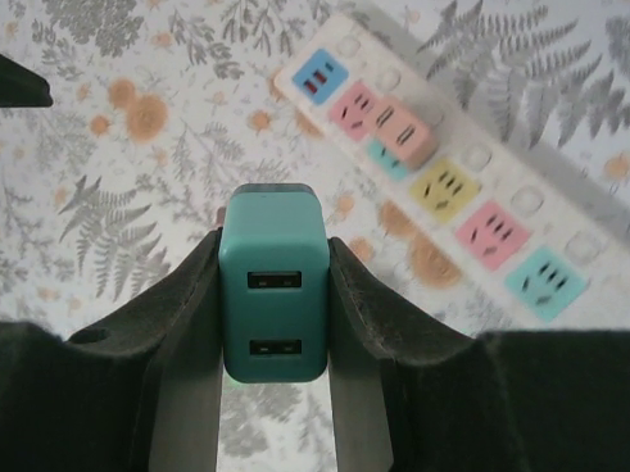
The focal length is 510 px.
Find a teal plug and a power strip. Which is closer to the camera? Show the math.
Teal plug: at (273, 249), depth: about 11.5 cm
Power strip: at (551, 267), depth: about 30.7 cm
Depths: 11.5 < 30.7
Answer: teal plug
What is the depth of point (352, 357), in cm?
6.7
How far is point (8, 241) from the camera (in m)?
0.522
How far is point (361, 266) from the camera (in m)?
0.113
